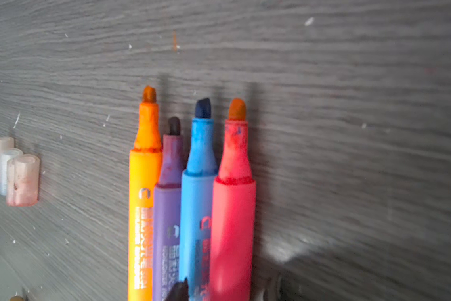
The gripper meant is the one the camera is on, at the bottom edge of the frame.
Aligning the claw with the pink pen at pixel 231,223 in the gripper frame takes 2 mm right and 24 mm up.
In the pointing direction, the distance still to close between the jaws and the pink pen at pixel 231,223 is 7 mm.
